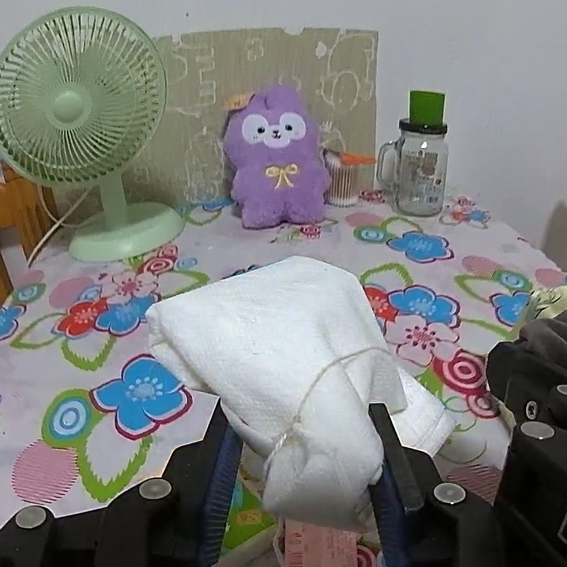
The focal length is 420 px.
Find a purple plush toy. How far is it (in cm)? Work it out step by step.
Pixel: (272, 144)
Endpoints: (233, 164), (319, 150)
Size in pixels = √((319 − 233)² + (164 − 150)²) = 87 px
True size ≈ 12.5 cm
Depth = focal length × true size ÷ size in pixels = 420 × 12.5 ÷ 87 = 60.3 cm
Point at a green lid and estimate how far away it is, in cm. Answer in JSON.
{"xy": [424, 104], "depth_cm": 52.9}
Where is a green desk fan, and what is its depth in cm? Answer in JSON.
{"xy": [75, 94], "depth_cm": 35.7}
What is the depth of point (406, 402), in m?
0.131
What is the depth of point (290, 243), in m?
0.537
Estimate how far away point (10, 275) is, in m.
0.666
